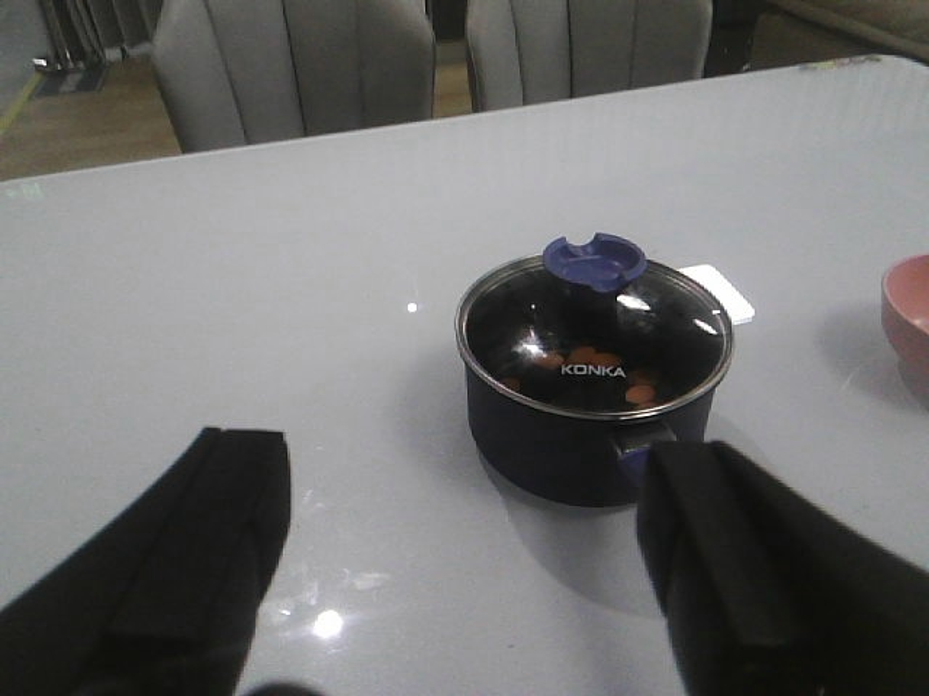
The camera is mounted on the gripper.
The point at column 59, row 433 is 0.0cm above the tabletop.
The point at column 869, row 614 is 30.3cm above the tabletop.
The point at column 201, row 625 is 30.1cm above the tabletop.
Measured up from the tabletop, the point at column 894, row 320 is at 5.3cm.
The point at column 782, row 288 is 0.0cm above the tabletop.
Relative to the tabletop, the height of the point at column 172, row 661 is 29.9cm.
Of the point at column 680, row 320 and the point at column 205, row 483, the point at column 680, row 320 is lower.
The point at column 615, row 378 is 9.7cm above the tabletop.
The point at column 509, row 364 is 8.8cm above the tabletop.
